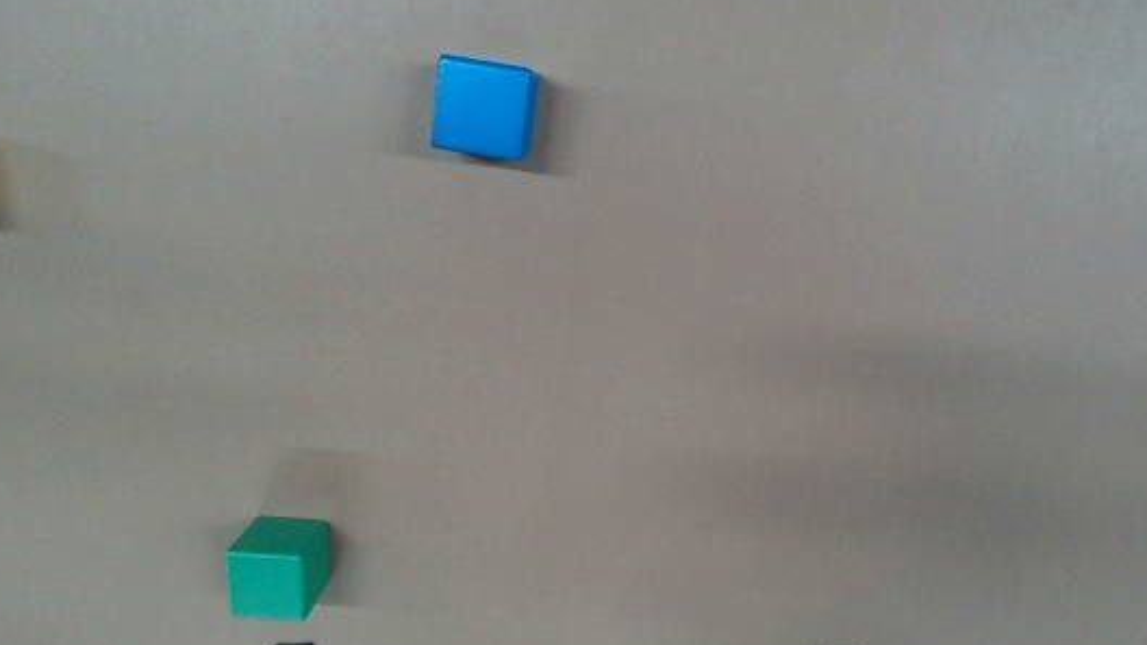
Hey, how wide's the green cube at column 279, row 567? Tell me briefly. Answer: The green cube at column 279, row 567 is roughly 2.6 inches across.
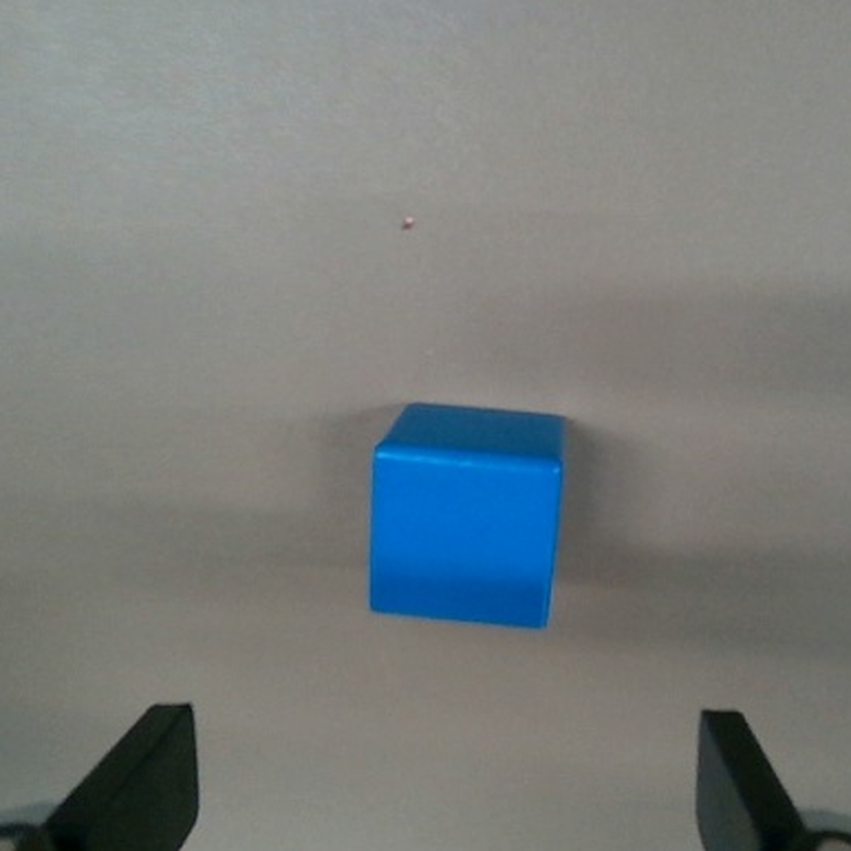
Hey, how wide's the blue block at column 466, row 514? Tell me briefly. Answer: The blue block at column 466, row 514 is roughly 2.0 inches across.
